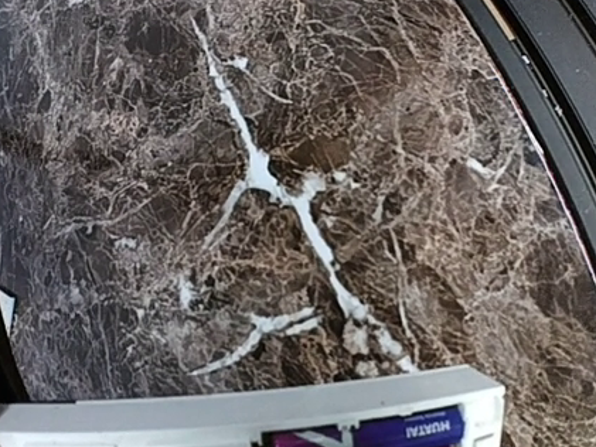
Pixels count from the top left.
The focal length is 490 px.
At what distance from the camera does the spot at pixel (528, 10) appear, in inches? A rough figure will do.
7 in
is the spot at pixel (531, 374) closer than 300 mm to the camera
yes
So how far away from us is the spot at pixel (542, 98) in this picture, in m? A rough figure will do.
0.17 m
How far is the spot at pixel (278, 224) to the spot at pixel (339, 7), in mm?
104 mm
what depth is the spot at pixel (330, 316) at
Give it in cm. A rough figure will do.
20 cm
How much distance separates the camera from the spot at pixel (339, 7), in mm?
210 mm
